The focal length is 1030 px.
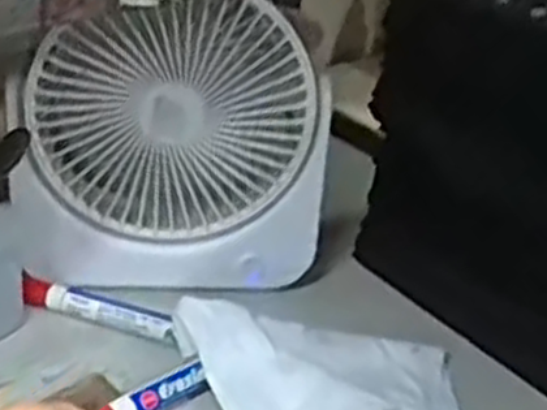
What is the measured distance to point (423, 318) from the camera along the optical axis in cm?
68.2

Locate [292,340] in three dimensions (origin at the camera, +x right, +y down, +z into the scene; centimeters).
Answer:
(1.1, 8.0, 61.2)

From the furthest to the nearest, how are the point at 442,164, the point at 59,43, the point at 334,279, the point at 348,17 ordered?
the point at 348,17, the point at 334,279, the point at 442,164, the point at 59,43

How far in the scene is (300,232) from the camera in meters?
0.653

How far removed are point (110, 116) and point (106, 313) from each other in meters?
0.120

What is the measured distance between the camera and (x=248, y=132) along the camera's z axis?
0.625 m

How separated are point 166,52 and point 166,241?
0.125 meters

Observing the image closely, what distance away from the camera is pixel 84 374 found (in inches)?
23.05

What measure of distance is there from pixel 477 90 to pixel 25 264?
29.0 centimetres

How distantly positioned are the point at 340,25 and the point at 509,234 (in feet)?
1.515

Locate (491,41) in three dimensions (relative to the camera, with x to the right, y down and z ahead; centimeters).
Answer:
(11.6, -8.8, 56.5)

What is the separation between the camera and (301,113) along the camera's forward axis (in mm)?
615

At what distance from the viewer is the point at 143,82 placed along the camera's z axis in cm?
59.7

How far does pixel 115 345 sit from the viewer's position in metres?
0.618

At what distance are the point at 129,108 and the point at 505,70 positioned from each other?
0.699 ft

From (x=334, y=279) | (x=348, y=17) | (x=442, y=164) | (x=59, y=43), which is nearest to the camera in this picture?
(x=59, y=43)

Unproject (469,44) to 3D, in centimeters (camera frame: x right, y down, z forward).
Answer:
(10.8, -8.9, 58.5)

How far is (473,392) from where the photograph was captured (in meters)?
0.600

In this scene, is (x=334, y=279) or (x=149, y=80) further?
(x=334, y=279)

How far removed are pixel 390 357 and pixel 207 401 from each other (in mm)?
119

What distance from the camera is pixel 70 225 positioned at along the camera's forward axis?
634mm

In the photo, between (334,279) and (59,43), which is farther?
(334,279)

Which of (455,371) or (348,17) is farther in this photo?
(348,17)
